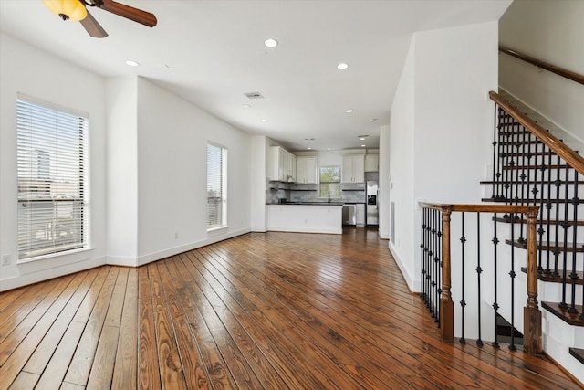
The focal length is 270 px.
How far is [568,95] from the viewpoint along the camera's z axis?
10.6 feet

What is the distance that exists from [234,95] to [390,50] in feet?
8.56

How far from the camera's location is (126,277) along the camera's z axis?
3.39 m

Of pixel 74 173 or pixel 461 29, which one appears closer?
pixel 461 29

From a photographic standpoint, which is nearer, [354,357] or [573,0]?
[354,357]

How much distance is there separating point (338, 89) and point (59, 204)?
4.27 metres

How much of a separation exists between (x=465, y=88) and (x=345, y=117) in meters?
3.24

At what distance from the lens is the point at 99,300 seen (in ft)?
8.69

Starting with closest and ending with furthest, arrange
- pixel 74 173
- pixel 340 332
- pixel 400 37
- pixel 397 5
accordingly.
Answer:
pixel 340 332
pixel 397 5
pixel 400 37
pixel 74 173

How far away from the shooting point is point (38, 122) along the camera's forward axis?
10.6ft

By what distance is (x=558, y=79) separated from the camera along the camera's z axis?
335 cm

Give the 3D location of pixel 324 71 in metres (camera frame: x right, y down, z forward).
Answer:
(0.45, -1.72, 3.73)

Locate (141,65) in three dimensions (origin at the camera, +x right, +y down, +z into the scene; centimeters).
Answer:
(-201, -173, 357)

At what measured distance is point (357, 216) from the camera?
9406mm

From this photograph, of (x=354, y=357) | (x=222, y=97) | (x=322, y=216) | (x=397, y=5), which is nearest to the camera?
(x=354, y=357)

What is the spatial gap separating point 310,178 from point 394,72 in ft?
20.9

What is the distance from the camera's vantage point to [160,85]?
424 cm

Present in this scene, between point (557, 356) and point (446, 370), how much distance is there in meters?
0.71

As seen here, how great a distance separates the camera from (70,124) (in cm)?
357

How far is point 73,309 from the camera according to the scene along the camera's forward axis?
2.43 meters

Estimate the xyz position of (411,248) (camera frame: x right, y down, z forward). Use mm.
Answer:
(1356, 613, 3033)

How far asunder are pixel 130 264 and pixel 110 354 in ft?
8.01

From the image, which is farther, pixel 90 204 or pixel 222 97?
pixel 222 97
